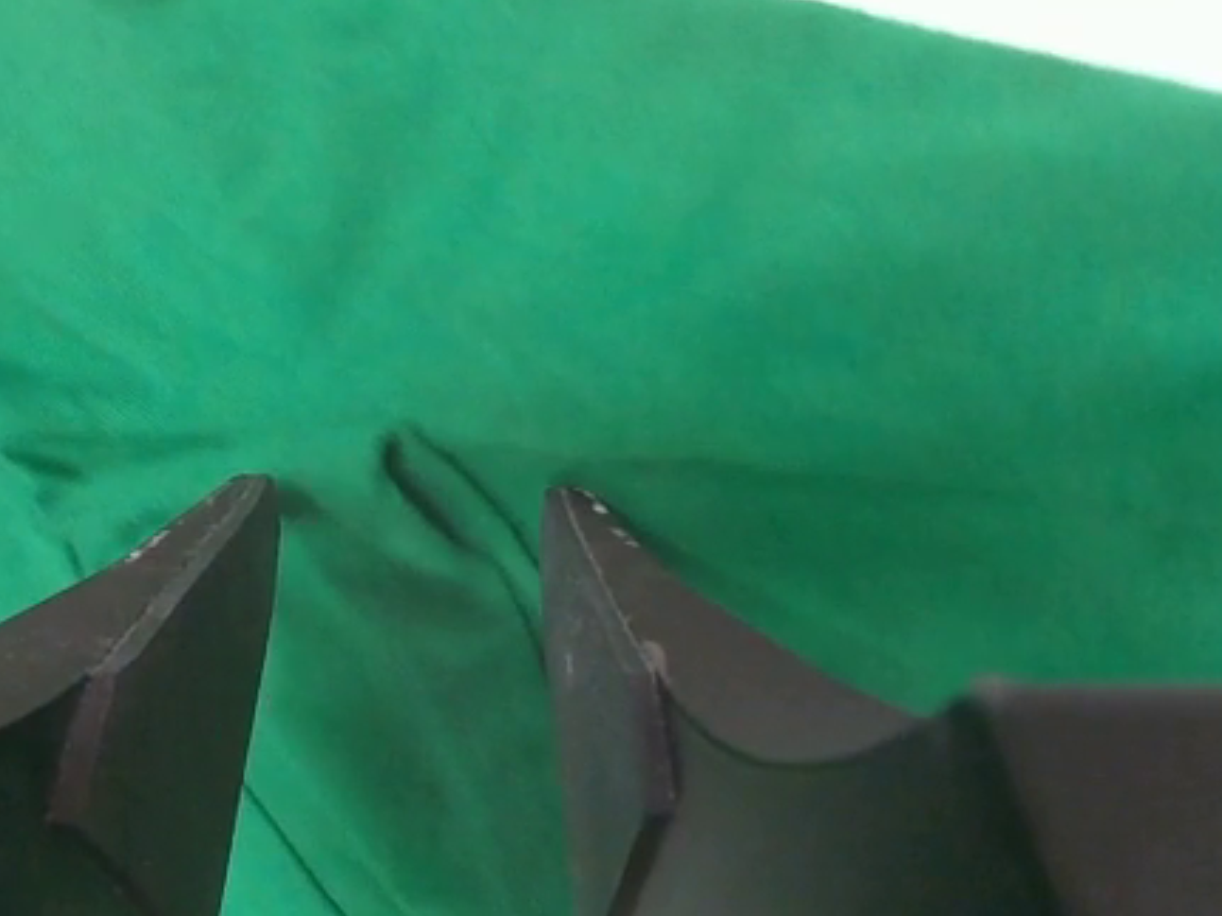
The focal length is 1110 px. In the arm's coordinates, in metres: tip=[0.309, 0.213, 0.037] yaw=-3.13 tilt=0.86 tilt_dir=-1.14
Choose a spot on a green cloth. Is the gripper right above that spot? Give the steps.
Green cloth: pixel (9, 194)
Where the gripper would land: (446, 497)
Offset right in the picture ≈ -0.082 m
Offset up in the picture ≈ 0.045 m
Picture right, in the arm's axes = (cos(yaw), sin(yaw)) = (cos(-3.13), sin(-3.13)) = (-1.000, -0.012)
Picture up, in the arm's axes = (-sin(yaw), cos(yaw)) = (0.012, -1.000)
Move = offset right × picture right + offset up × picture up = -0.082 × (-1.000, -0.012) + 0.045 × (0.012, -1.000) = (0.083, -0.044) m
Goal = tip + move = (0.309, 0.213) + (0.083, -0.044) = (0.392, 0.169) m
Length of the move = √(0.083² + (-0.044)²) = 0.094 m
Lined up (within 0.02 m)? 0.094 ≥ 0.02, so no
